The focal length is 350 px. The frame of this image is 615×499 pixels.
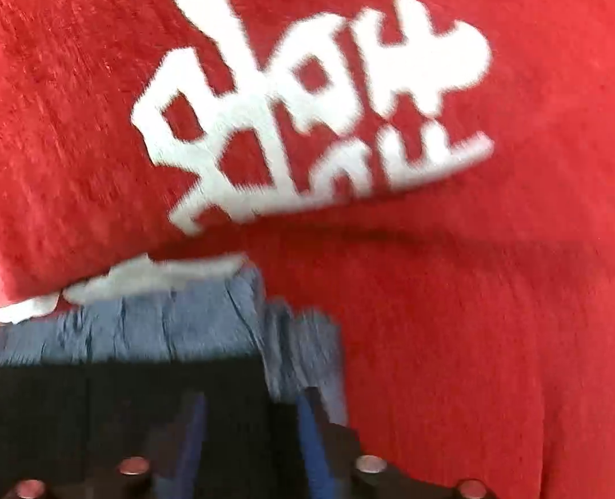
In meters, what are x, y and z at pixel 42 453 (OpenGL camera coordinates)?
(-0.147, -0.110, -0.130)

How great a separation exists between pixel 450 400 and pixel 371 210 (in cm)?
12.8

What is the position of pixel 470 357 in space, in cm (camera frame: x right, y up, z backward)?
(10.1, -6.0, -19.0)

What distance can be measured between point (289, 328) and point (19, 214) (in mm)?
227

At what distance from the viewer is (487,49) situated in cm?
15.3

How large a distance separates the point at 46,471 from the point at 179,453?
13.7 cm

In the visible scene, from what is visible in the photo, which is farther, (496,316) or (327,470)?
(496,316)

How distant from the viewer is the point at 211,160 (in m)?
0.190

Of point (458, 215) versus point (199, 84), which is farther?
point (458, 215)

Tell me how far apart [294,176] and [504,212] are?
0.138 meters

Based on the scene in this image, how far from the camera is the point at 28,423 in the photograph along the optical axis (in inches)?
5.56

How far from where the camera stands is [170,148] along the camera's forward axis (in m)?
0.183

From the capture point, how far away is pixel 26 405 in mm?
148

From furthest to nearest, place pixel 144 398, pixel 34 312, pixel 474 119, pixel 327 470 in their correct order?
1. pixel 34 312
2. pixel 474 119
3. pixel 144 398
4. pixel 327 470

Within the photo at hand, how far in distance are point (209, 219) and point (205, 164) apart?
0.042 m

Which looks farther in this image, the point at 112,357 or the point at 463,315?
the point at 463,315

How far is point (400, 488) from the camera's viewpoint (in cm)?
6.6

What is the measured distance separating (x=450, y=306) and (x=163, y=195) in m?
0.189

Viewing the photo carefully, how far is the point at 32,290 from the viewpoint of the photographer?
260 millimetres

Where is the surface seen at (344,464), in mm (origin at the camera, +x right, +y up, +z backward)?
(11, -53, -77)

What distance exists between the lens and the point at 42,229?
214mm

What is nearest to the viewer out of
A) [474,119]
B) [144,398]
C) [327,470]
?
[327,470]

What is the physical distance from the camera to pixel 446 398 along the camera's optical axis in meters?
0.180
